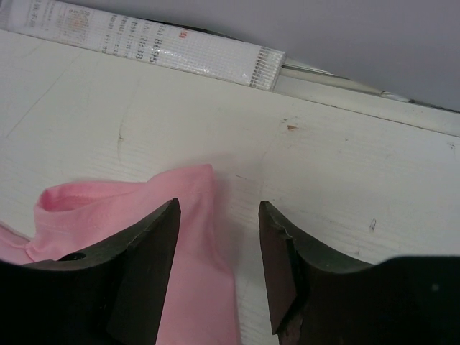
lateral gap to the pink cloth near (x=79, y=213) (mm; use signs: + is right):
-106
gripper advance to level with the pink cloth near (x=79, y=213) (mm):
28
